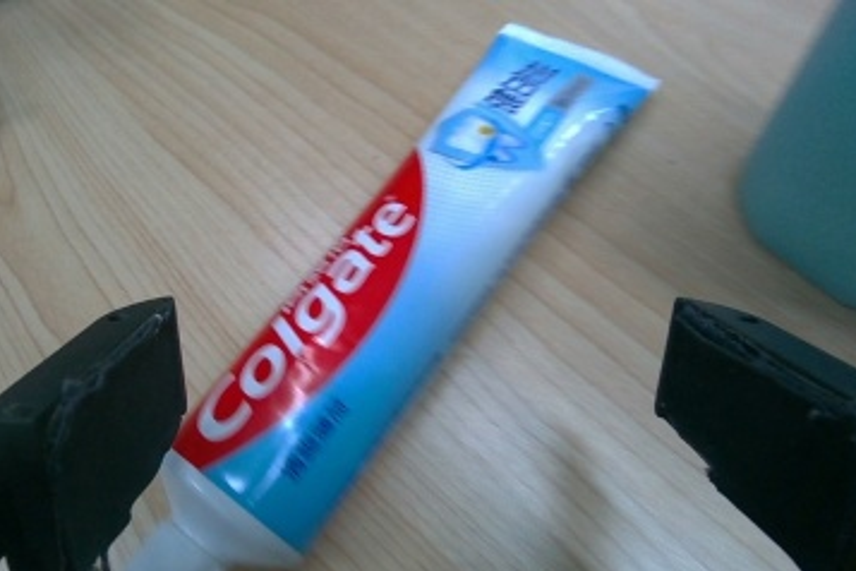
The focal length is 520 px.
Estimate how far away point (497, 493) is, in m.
0.123
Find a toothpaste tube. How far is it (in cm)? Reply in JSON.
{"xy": [286, 425], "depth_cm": 10.2}
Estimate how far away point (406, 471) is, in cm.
12.8
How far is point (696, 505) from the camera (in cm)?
11.8
